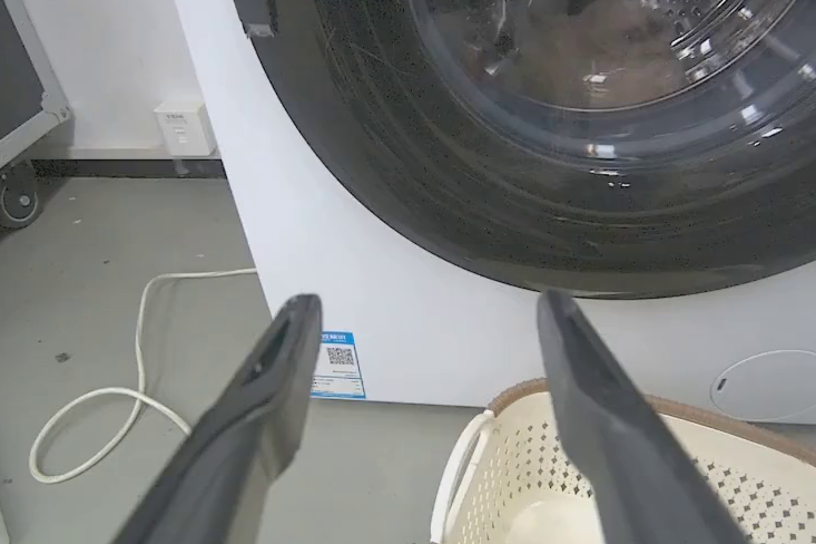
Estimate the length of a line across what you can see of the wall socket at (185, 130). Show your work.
Physical size ≈ 11.2 cm
Edges: (177, 100), (193, 157)
Apparent size = √((193 − 177)² + (157 − 100)²) = 59 px
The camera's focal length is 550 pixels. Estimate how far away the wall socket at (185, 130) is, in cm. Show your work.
Distance from the camera = focal length × physical size ÷ apparent size = 550 × 11.2 ÷ 59 = 104.4 cm
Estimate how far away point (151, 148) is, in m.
1.116
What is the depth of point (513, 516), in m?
0.533
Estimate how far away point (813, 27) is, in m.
0.352
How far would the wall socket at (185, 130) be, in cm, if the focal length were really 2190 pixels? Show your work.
Distance from the camera = focal length × physical size ÷ apparent size = 2190 × 11.2 ÷ 59 = 415.7 cm
